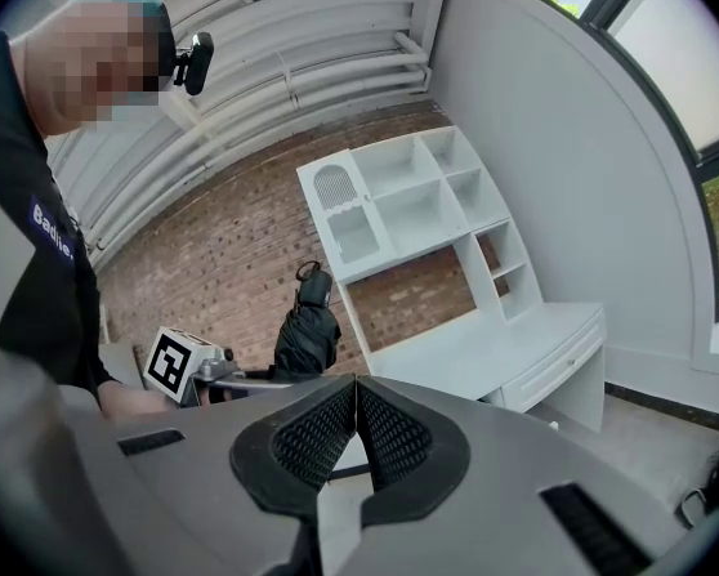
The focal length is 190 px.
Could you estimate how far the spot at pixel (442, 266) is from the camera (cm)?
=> Looks like 115.2 cm.
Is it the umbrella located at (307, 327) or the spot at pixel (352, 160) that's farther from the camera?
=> The spot at pixel (352, 160), I'd say.
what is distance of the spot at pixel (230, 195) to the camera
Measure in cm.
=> It's roughly 126.4 cm from the lens.
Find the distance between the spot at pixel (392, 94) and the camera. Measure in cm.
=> The camera is 112.5 cm from the spot at pixel (392, 94).
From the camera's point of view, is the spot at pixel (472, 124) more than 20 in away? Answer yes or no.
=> Yes.
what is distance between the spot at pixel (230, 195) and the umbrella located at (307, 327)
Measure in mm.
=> Approximately 1610 mm.
